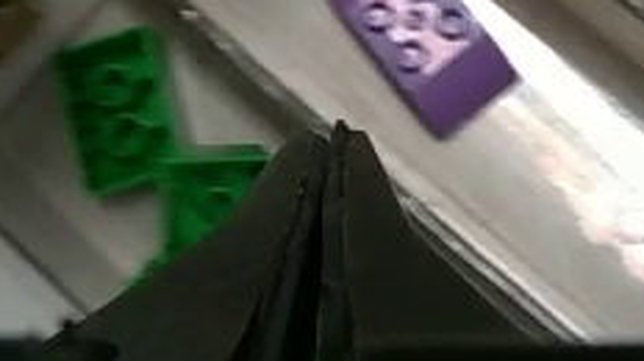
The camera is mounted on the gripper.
Operator: In a mirror-image copy of this photo, is the green lego located at x=112, y=76 to the right or left of the purple lego located at x=403, y=12?
Robot: Right.
Operator: If the right half of the photo were blacked out, could you still see the green lego located at x=112, y=76?
Robot: Yes.
